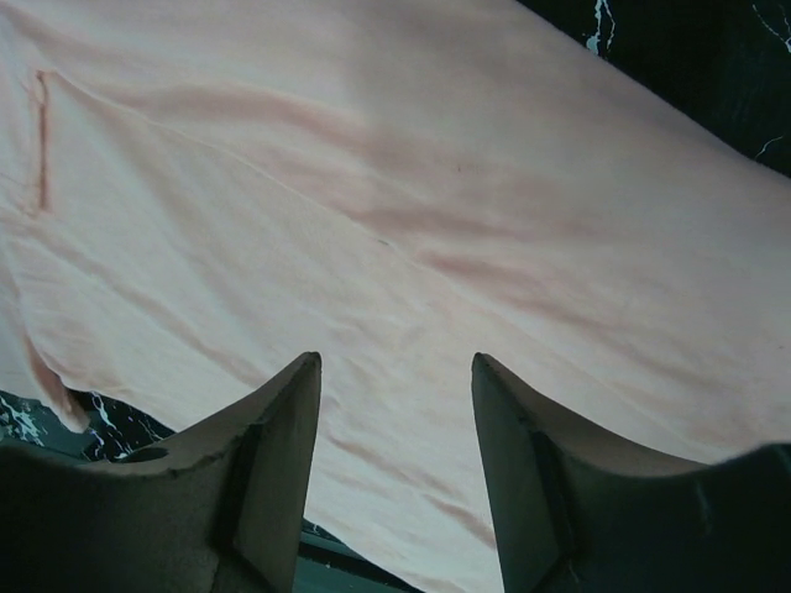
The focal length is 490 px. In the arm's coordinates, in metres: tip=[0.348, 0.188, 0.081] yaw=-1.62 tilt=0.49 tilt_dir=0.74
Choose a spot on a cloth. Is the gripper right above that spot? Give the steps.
Cloth: pixel (402, 188)
Where the gripper would land: (452, 271)
Gap right in the picture ≈ -0.021 m
Gap up in the picture ≈ 0.034 m
Picture right, in the arm's axes = (cos(yaw), sin(yaw)) = (cos(-1.62), sin(-1.62)) = (-0.049, -0.999)
Picture up, in the arm's axes = (-sin(yaw), cos(yaw)) = (0.999, -0.049)
Move = gap right × picture right + gap up × picture up = -0.021 × (-0.049, -0.999) + 0.034 × (0.999, -0.049) = (0.035, 0.019) m
Target = tip + move = (0.348, 0.188) + (0.035, 0.019) = (0.383, 0.207) m
Distance to move = √(0.035² + 0.019²) = 0.040 m
Lined up (within 0.02 m)? 0.040 ≥ 0.02, so no
